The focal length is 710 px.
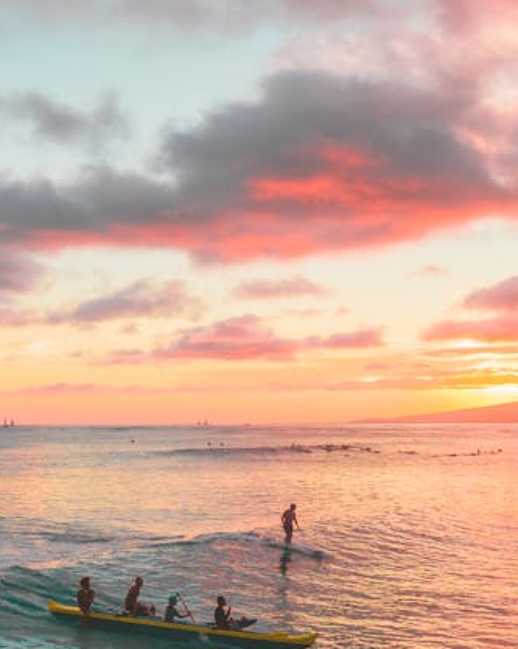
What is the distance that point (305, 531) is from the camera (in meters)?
60.5

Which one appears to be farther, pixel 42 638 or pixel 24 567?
pixel 24 567

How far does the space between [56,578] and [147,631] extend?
13.4 metres

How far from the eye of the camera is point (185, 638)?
2976cm

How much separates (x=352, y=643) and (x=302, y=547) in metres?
22.3

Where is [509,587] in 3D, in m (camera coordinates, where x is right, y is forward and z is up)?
(13.88, 38.86, -14.66)

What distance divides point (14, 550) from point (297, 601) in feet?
82.2

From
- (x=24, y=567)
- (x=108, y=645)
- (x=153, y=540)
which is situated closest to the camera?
(x=108, y=645)

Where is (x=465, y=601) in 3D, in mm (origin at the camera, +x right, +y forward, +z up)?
(10588, 35863, -14253)

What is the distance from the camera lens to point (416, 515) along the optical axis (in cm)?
6916

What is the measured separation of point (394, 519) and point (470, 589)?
28557mm

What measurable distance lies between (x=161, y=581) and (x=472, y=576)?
18.6 metres

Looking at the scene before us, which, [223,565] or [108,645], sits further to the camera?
[223,565]

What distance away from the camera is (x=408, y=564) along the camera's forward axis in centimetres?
4570

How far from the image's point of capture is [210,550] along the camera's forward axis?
166 feet

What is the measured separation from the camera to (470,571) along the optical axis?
4315 centimetres

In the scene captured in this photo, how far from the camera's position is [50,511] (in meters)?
75.3

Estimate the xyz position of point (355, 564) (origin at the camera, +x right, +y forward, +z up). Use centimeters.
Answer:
(639, 4647, -1597)

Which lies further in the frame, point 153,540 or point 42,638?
point 153,540

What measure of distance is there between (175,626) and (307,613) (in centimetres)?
762

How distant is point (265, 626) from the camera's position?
32079 mm

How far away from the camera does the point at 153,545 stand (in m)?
53.3

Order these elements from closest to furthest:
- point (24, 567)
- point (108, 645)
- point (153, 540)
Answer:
point (108, 645), point (24, 567), point (153, 540)
